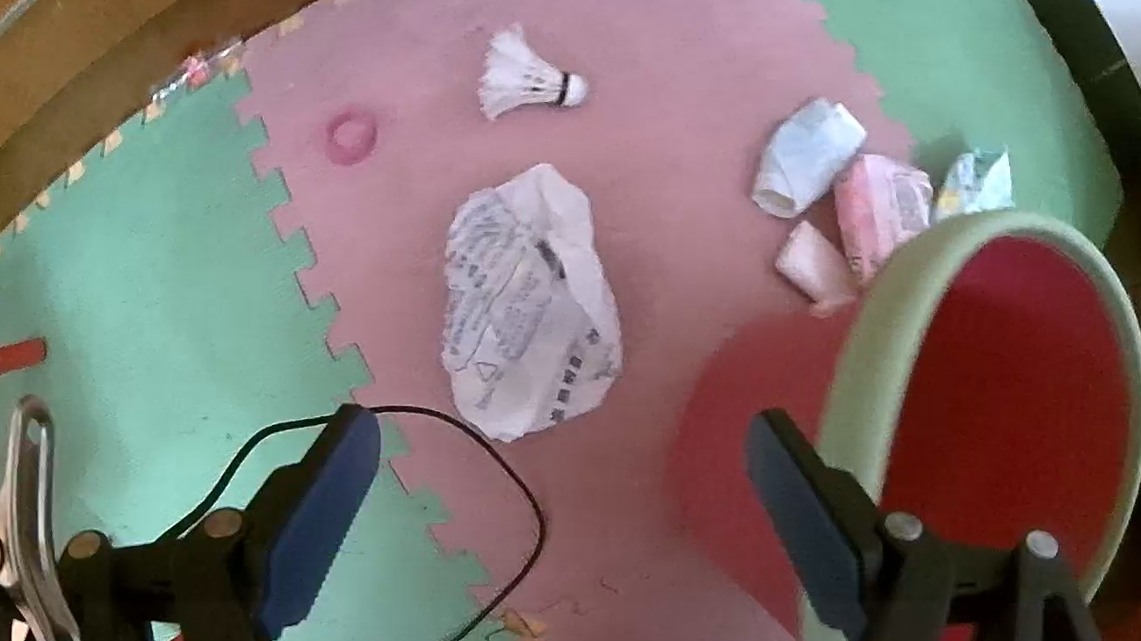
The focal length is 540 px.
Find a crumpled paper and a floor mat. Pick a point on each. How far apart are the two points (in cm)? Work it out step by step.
Crumpled paper: at (530, 300), depth ≈ 33.5 cm
Floor mat: at (143, 265), depth ≈ 35.8 cm
Offset across the image ≈ 33.6 cm
Depth offset = 35.8 − 33.5 = 2.3 cm
Straight-line distance = √(offset across the image² + depth offset²) = √(33.6² + 2.3²) = 33.7 cm
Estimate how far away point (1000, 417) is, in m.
0.244
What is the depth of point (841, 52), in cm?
45.9
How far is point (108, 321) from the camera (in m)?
0.345
